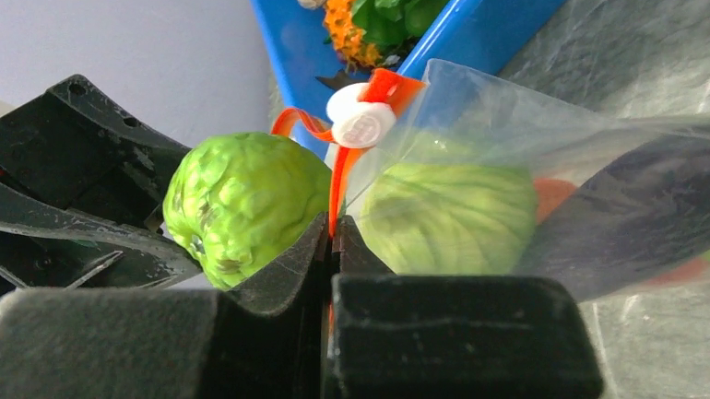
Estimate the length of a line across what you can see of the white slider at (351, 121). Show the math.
Actual size: about 1.3 cm
Opposite edges: (335, 138), (371, 102)
Apparent size = sqrt((371 - 335)^2 + (138 - 102)^2) = 51 px
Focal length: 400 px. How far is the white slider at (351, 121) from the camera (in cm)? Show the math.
Depth = focal length * actual size / apparent size = 400 * 1.3 / 51 = 10.2 cm
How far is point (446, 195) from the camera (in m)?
0.19
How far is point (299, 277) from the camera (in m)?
0.09
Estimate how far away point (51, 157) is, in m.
0.20
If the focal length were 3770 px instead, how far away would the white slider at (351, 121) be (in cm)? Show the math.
Depth = focal length * actual size / apparent size = 3770 * 1.3 / 51 = 96.1 cm
